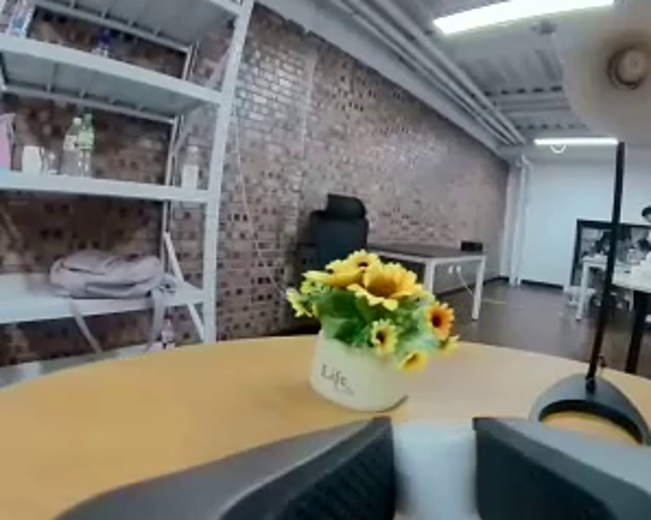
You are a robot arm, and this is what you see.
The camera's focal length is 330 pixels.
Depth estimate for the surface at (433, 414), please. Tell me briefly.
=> Somewhere near 0.36 m.
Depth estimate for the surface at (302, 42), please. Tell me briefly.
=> Somewhere near 2.29 m.
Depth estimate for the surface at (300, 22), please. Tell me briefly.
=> Somewhere near 2.21 m.
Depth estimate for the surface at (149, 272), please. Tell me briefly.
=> Somewhere near 1.32 m.
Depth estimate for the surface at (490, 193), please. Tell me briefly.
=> Somewhere near 4.96 m.
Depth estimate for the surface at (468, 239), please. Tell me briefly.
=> Somewhere near 4.56 m.
